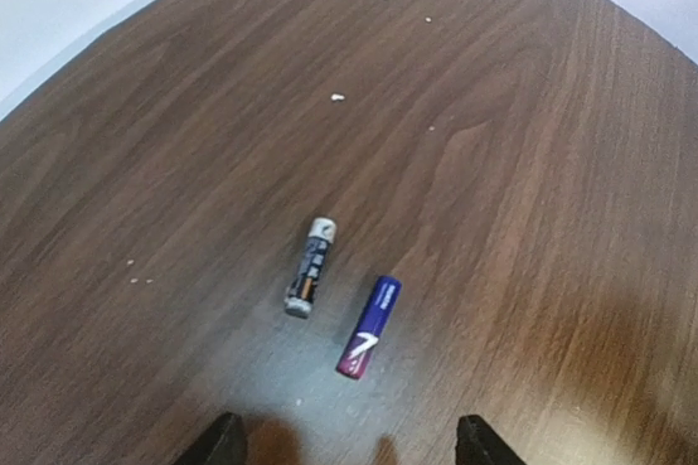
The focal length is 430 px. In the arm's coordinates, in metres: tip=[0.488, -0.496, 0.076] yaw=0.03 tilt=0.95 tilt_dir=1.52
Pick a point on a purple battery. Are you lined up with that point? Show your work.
Purple battery: at (355, 355)
Going straight down, the gripper lands at: (332, 436)
Offset right in the picture ~ 0.008 m
Offset up in the picture ~ 0.031 m
Picture right, in the arm's axes = (cos(yaw), sin(yaw)) = (cos(0.03), sin(0.03)) = (1.000, 0.030)
Picture up, in the arm's axes = (-sin(yaw), cos(yaw)) = (-0.030, 1.000)
Move = offset right * picture right + offset up * picture up = 0.008 * (1.000, 0.030) + 0.031 * (-0.030, 1.000) = (0.007, 0.031) m
New position = tip + move = (0.488, -0.496) + (0.007, 0.031) = (0.495, -0.465) m
Distance to move = sqrt(0.007**2 + 0.031**2) = 0.032 m
Lined up (within 0.02 m)? 0.032 >= 0.02, so no
